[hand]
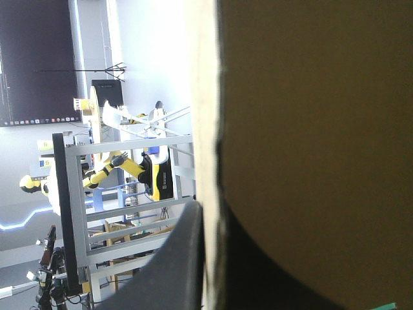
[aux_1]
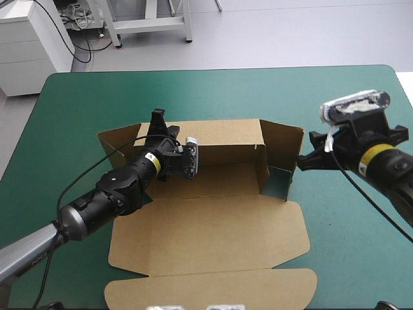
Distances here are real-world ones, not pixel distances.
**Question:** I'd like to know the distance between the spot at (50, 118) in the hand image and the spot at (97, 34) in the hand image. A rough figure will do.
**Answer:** Around 1.4 metres, point to point.

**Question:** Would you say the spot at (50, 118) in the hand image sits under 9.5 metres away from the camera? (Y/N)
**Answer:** Y

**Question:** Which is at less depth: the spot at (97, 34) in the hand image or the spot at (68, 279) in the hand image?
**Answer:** The spot at (68, 279) in the hand image sits closer.

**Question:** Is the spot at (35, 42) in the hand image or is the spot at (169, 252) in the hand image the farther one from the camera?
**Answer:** Probably the spot at (35, 42) in the hand image.

